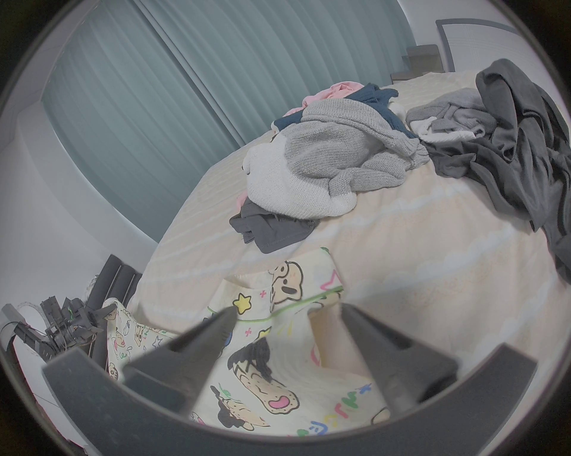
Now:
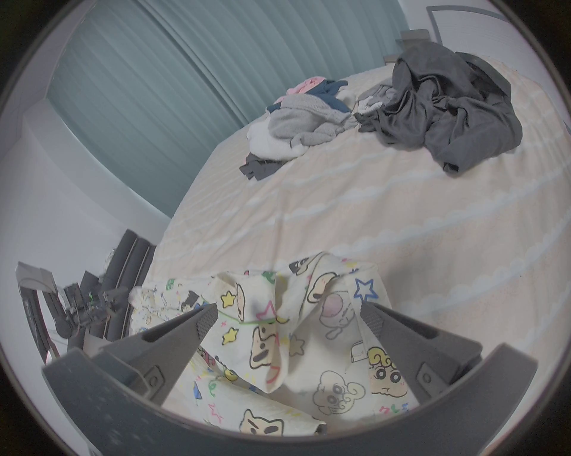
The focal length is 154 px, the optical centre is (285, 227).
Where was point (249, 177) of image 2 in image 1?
[246, 240]
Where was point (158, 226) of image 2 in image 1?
[145, 253]
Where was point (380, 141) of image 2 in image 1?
[484, 201]
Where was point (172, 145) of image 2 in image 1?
[161, 165]
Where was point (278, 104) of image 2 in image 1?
[297, 115]
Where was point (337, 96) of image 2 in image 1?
[392, 110]
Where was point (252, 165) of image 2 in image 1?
[250, 221]
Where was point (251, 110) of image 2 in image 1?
[249, 131]
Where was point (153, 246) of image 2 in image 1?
[139, 274]
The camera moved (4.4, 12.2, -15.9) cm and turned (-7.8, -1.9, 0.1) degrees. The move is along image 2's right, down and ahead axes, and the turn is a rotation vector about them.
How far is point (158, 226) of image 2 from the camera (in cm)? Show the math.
Match in image 1: (145, 253)
Lens distortion: too large to triangulate
Depth ~ 167.5 cm
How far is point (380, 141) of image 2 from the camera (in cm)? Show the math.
Match in image 1: (484, 201)
Lens distortion: too large to triangulate
Depth ~ 23.5 cm
